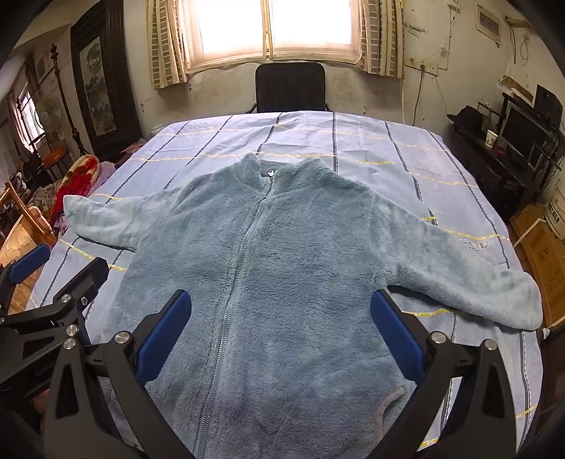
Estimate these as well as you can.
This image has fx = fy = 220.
> What depth does the camera see the point at [347, 317] at?
19.5 cm.
> What depth does the camera see the point at [326, 57] at?
97.7 cm.
> What depth does the camera see the point at [208, 89] at?
121.7 cm.
> What depth does the camera see the point at [200, 332] at?
18.6 cm.
